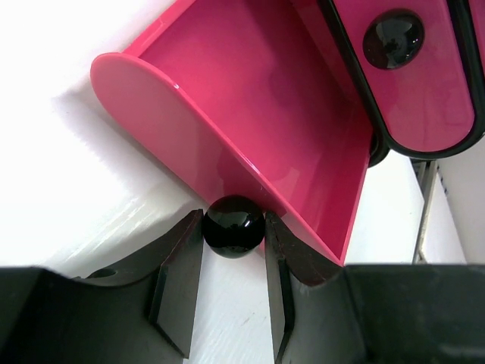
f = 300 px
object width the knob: 28 millimeters
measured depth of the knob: 157 millimeters
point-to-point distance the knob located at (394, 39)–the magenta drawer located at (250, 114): 90 millimeters
